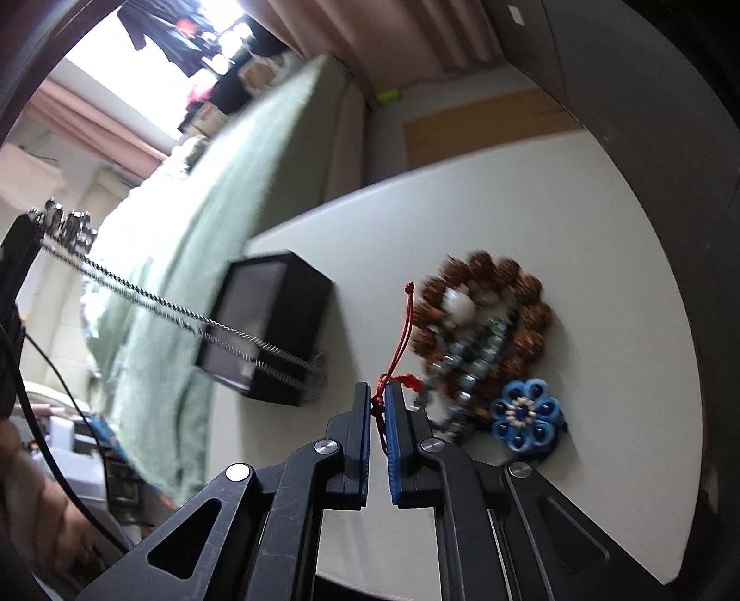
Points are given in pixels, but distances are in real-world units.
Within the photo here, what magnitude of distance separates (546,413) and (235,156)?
913mm

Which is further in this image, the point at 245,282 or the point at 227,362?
the point at 245,282

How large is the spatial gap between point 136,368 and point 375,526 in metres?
0.697

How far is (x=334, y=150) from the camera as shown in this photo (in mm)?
721

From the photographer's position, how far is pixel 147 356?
47.9 centimetres

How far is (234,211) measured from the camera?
47.0 cm

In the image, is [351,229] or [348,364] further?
[351,229]

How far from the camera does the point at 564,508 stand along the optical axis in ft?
0.147

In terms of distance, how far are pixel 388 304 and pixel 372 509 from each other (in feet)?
0.482

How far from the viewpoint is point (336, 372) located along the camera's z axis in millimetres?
214

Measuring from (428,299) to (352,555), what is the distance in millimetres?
184

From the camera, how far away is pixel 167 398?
1.184 ft

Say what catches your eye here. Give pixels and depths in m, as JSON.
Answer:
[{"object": "open black square box", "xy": [273, 324], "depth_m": 0.195}, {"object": "white bench", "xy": [509, 194], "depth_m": 0.188}, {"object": "blue woven flower ornament", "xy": [525, 414], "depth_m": 0.120}]

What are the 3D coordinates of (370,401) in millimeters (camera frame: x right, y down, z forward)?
(-1, 31, 103)

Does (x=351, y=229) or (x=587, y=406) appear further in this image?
(x=351, y=229)

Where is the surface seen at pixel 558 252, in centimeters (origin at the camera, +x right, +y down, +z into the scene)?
(12.1, -4.3, 15.5)

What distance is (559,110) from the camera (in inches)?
25.98

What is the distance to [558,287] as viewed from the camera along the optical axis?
14.9 cm
